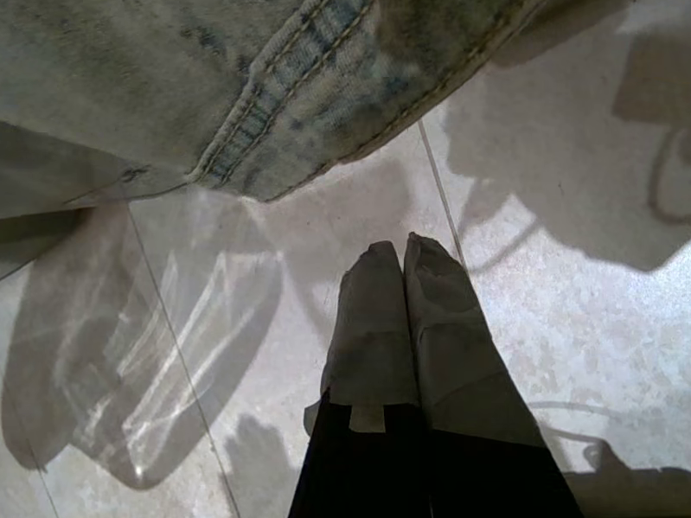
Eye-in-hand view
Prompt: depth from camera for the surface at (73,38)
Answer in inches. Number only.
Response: 4.8

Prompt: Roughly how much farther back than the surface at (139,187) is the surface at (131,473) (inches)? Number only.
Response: 9.4

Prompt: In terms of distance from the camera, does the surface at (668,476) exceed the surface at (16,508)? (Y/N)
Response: N

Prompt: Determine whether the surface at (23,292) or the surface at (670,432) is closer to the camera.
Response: surface at (670,432)

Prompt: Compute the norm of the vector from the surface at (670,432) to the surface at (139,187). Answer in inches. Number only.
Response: 18.0

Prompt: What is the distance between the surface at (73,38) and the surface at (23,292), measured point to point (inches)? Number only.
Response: 27.6

